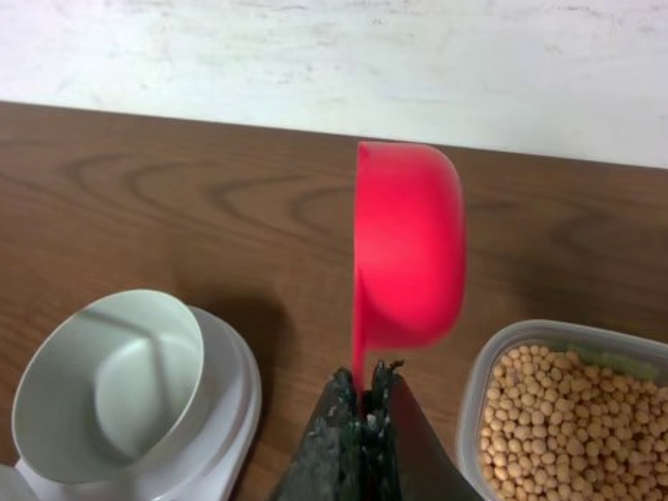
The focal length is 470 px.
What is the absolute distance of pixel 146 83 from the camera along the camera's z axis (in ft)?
1.803

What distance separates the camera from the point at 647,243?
0.370 m

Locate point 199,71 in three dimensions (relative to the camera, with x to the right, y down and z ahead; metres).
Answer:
(-0.143, -0.192, 0.506)

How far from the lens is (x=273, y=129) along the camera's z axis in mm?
537

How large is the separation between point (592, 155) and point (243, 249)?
0.337 meters

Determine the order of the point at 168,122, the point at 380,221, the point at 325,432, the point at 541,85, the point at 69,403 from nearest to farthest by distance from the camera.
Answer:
the point at 325,432 < the point at 380,221 < the point at 69,403 < the point at 541,85 < the point at 168,122

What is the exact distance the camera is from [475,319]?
14.07 inches

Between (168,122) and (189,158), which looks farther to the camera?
(168,122)

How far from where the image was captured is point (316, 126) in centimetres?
51.2

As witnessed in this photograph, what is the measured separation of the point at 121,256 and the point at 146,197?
78 millimetres

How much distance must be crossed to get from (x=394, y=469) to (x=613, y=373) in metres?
0.254

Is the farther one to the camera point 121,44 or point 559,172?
point 121,44

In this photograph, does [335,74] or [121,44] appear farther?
[121,44]

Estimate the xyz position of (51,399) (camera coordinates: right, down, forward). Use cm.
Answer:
(-18.1, 9.6, 30.6)

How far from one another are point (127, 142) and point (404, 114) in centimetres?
33.6

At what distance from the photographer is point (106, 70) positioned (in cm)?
55.5

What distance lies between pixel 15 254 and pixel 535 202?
1.695ft

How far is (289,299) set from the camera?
0.398 meters

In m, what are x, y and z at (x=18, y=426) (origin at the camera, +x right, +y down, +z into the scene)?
(-0.185, 0.103, 0.279)

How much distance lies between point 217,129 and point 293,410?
35.2 centimetres

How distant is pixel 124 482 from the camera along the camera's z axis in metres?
0.278

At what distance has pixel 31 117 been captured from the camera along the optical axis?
64.4 cm

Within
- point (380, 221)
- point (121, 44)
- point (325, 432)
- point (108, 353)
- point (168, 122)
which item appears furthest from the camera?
point (168, 122)
